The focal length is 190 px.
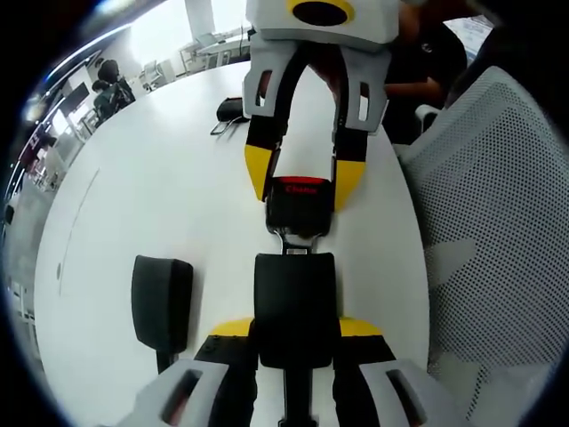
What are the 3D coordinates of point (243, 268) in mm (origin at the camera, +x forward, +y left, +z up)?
(140, 38, -33)

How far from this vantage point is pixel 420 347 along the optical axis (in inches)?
4.16

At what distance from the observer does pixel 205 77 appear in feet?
1.132

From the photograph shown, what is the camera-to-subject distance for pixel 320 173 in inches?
6.95

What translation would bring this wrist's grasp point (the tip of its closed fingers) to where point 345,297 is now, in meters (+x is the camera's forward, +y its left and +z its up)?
(0.014, -0.036, 0.005)

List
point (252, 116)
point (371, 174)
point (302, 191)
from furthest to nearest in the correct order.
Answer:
point (371, 174)
point (302, 191)
point (252, 116)

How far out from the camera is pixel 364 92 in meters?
0.097

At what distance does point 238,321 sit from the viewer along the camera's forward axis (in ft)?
0.306

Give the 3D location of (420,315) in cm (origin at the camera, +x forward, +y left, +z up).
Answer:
(11.8, -10.6, -7.5)

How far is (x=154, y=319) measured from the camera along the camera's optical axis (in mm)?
97

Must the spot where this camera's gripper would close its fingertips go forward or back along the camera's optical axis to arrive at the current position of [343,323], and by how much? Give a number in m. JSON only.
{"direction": "back", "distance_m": 0.025}

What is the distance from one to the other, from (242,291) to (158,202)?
0.140 meters

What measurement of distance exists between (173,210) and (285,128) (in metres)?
0.135

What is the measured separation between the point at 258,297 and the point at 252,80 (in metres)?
0.140

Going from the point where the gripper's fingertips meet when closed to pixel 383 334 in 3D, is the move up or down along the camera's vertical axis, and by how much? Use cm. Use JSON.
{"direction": "down", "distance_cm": 2.5}

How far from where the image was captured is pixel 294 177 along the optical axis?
0.468ft

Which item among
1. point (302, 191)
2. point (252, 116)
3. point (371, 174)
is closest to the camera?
point (252, 116)

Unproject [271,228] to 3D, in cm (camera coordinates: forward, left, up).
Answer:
(14.0, 1.6, -0.2)

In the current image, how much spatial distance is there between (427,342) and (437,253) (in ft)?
0.282

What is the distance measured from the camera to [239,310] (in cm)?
12.7

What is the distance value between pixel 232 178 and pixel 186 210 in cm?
5.7

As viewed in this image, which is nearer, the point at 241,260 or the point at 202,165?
the point at 241,260

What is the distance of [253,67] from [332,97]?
20.6 cm

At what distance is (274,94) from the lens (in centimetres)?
10.3

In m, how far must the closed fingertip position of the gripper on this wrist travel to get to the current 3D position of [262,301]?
0.030

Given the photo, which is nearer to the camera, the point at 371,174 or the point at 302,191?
the point at 302,191
